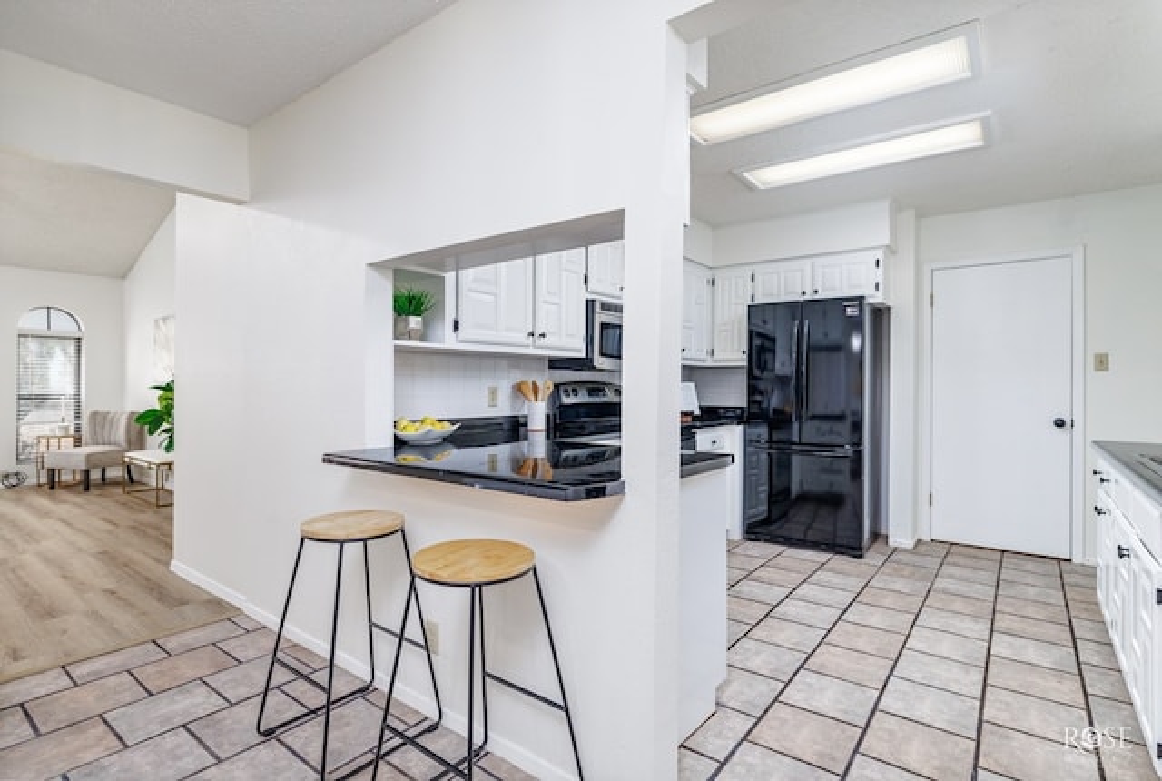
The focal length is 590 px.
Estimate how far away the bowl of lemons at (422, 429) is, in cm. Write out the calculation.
Edges: (394, 428), (458, 428)
Real size ≈ 27.8 cm
Apparent size = 458 - 394 = 64 px
Depth = focal length · real size / apparent size = 590 · 27.8 / 64 = 256.3 cm
